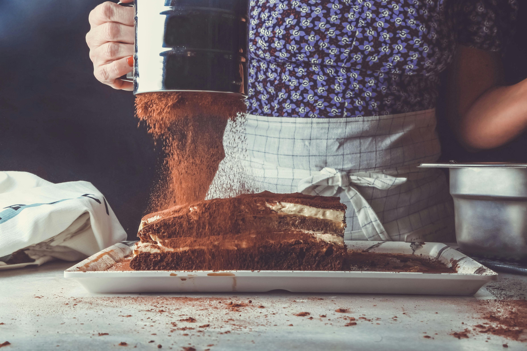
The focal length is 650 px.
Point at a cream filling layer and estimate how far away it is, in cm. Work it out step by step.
Position in the image: (226, 243)
Edge pixels: (134, 249), (343, 238)
Size in pixels = √((343 − 134)² + (249 − 238)²) = 209 px
True size ≈ 19.9 cm
Distance from the camera = focal length × true size / size in pixels = 650 × 19.9 / 209 = 61.9 cm
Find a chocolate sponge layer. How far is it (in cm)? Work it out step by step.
Position in the image: (248, 258)
Edge pixels: (131, 261), (344, 255)
Size in pixels = √((344 − 131)² + (261 − 255)²) = 213 px
True size ≈ 20.2 cm
Distance from the camera = focal length × true size / size in pixels = 650 × 20.2 / 213 = 61.6 cm
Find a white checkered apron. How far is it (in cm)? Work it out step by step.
Position in the image: (347, 170)
Edge pixels: (225, 143), (448, 191)
Size in pixels = √((448 − 225)² + (191 − 143)²) = 228 px
True size ≈ 28.5 cm
Distance from the camera = focal length × true size / size in pixels = 650 × 28.5 / 228 = 81.2 cm
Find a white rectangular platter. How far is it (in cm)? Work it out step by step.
Position in the image: (289, 279)
Edge pixels: (64, 276), (494, 272)
Size in pixels = √((494 − 64)² + (276 − 272)²) = 430 px
True size ≈ 36.9 cm
Distance from the camera = focal length × true size / size in pixels = 650 × 36.9 / 430 = 55.8 cm
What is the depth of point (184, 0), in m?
0.482
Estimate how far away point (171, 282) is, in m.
0.555
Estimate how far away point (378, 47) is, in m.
0.752
